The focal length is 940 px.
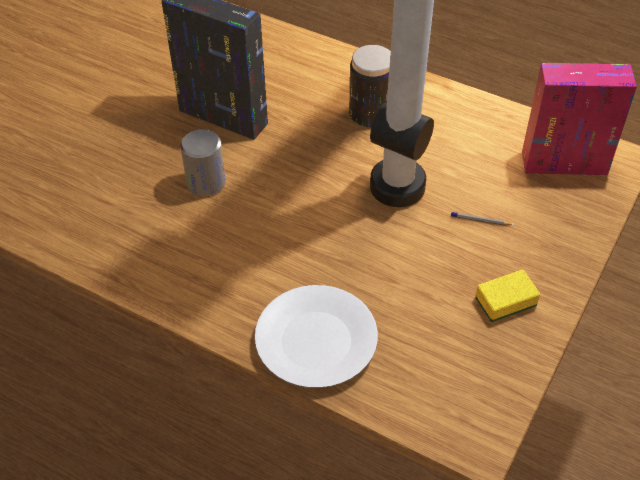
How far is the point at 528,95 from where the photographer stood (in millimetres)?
3251

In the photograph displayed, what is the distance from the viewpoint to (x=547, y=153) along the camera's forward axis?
176.0 cm

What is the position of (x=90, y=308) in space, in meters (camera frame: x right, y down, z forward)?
(-0.655, 0.196, 2.685)

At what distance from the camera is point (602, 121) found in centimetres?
169.3

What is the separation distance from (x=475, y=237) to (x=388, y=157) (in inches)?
8.43

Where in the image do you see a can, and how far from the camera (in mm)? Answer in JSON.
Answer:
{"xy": [203, 162], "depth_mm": 1699}

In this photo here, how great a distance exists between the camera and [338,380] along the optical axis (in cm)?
148.9

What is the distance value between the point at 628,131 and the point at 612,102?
156.5cm

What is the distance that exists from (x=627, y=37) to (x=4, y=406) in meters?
2.49

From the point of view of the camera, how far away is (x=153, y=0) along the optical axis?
216.7 centimetres

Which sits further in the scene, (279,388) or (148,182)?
(148,182)

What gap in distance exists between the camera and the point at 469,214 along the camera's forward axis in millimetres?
1738

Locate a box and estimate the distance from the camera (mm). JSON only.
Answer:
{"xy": [577, 118], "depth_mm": 1690}

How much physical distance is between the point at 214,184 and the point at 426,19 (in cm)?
52.2

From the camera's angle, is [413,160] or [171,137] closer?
[413,160]

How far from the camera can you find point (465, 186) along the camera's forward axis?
1.78 metres

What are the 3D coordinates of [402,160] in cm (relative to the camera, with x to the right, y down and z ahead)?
(14.8, -14.2, 168.2)

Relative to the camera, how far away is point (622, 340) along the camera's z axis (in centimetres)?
260.0

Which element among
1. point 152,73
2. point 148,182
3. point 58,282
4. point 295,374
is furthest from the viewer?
point 152,73
